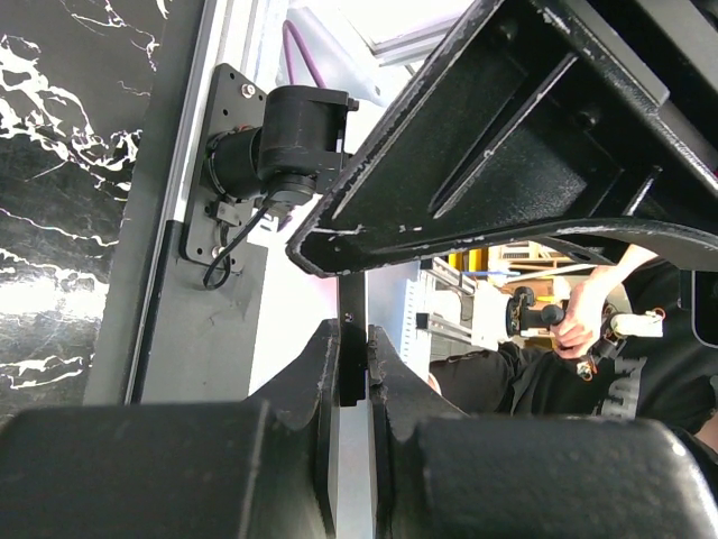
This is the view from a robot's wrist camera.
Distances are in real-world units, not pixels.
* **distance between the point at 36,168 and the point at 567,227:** 34.2 cm
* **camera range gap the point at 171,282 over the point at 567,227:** 27.8 cm
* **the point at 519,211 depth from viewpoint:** 11.0 cm
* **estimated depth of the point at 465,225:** 10.9 cm
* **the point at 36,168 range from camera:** 30.0 cm
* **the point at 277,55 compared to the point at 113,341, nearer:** the point at 113,341
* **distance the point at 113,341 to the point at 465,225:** 33.3 cm
